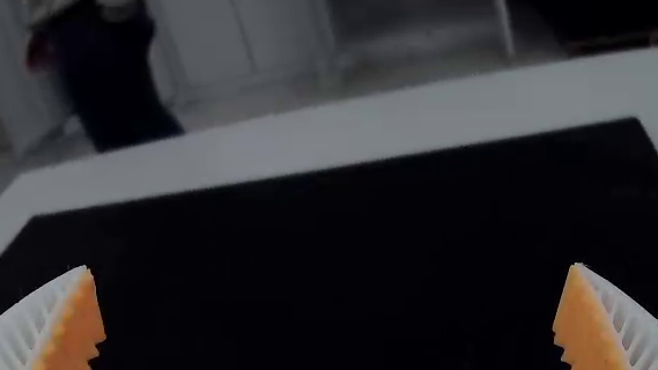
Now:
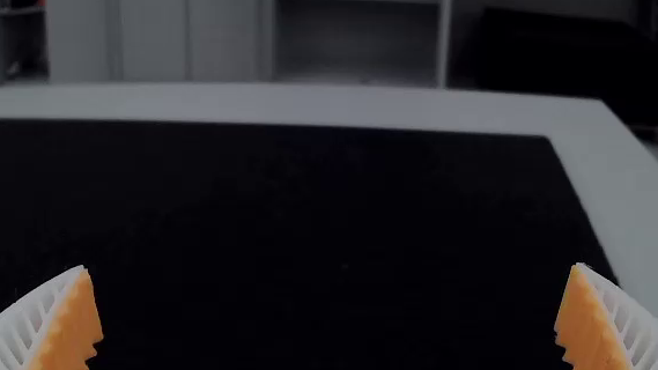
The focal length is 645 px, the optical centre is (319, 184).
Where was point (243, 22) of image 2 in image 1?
[293, 2]
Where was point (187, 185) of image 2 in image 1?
[291, 264]
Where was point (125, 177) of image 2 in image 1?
[224, 266]
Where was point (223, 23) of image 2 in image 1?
[274, 8]
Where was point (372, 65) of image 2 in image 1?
[432, 13]
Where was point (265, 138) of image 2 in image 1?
[356, 181]
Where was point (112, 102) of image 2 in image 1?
[187, 160]
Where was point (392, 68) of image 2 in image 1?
[452, 12]
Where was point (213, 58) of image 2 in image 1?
[273, 44]
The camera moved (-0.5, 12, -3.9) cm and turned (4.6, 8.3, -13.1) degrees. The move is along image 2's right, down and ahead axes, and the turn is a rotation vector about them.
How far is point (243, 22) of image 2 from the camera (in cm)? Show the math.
In image 1: (293, 2)
Lens distortion: too large to triangulate
Depth ~ 362.0 cm
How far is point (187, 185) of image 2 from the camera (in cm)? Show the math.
In image 1: (291, 264)
Lens distortion: small
Corrected for the turn = (291, 264) rotated by (-4.6, -8.3, 13.1) degrees = (172, 299)
Parallax in y = 299 - 185 = 114 px
Pixels from centre = 299 - 184 = 115 px
Depth = (focal length * move down - pixels from centre * move ahead) / parallax = (645 * 12 - 115 * (-3.9)) / 114 = (7740 - (-448.5)) / 114 = 8188.5 / 114 = 71.8 cm
